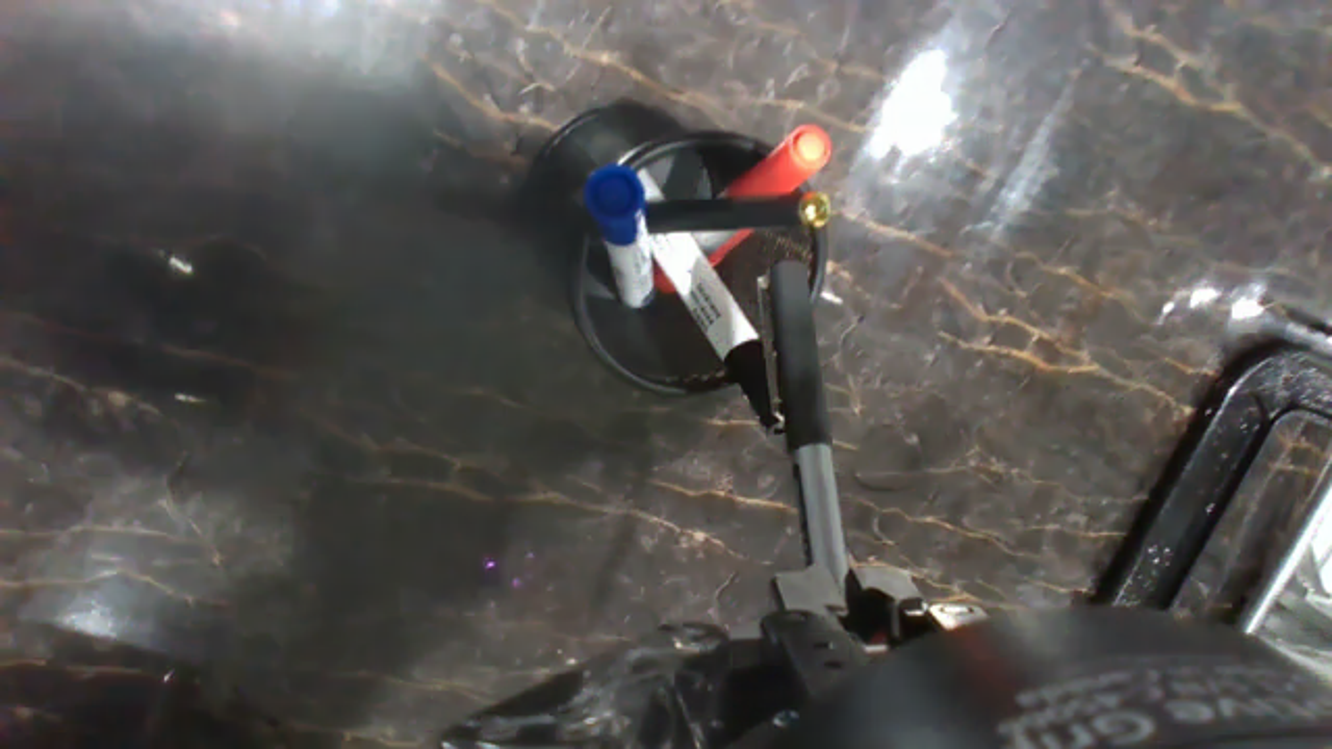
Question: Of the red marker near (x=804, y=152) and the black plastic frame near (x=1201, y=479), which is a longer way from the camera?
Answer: The black plastic frame is deeper.

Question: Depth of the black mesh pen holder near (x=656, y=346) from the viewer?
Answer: Maybe 35.4 centimeters.

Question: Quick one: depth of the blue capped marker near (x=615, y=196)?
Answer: That's 25.6 centimeters.

